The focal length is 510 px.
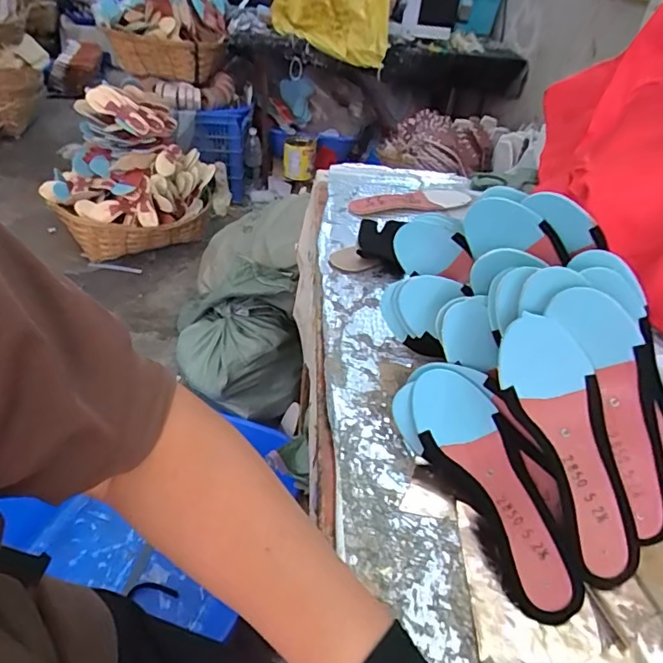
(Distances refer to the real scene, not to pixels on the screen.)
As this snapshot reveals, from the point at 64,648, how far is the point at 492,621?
0.30 metres

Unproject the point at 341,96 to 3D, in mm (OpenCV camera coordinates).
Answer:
(47, -1157, 2496)

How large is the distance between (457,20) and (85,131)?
145.9cm

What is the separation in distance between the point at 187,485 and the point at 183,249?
202.5cm

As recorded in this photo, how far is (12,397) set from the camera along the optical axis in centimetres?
22.6

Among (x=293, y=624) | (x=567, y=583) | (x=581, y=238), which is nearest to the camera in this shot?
(x=293, y=624)

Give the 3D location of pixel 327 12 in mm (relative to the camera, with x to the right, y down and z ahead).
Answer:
(-15, -1296, 2061)

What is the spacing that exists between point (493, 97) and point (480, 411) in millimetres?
1831

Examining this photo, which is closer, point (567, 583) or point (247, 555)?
point (247, 555)

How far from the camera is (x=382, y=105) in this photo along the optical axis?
7.696 feet

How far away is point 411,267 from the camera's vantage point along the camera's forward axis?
0.60 metres

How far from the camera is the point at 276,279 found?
119.0 cm

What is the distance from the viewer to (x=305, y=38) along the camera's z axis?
7.380 feet

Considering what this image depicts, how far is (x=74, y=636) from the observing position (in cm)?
36.5

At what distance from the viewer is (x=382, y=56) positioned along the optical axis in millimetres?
2089

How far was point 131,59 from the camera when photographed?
233.0 centimetres

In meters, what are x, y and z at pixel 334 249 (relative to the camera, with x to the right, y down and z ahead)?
(0.004, -0.123, 0.764)

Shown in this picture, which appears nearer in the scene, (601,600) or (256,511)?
(256,511)

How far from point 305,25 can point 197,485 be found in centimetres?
229.8

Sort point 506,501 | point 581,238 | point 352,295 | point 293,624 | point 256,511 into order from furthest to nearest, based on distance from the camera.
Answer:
point 352,295 > point 581,238 > point 506,501 > point 256,511 > point 293,624

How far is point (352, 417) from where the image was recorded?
0.49 meters

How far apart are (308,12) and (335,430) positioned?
7.110 ft

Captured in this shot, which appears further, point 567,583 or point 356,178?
point 356,178
